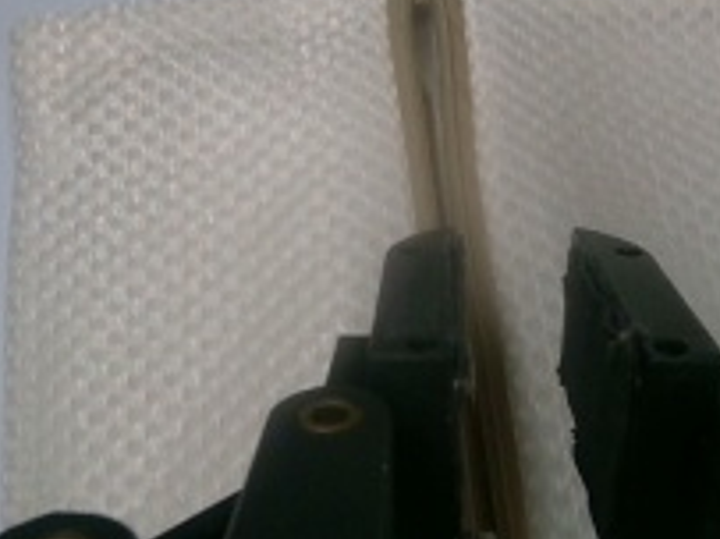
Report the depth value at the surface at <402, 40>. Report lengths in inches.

~6.2 inches.

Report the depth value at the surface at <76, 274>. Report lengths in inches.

~5.8 inches.

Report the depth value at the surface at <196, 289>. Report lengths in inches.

~5.7 inches.

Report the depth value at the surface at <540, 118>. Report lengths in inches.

~5.9 inches.

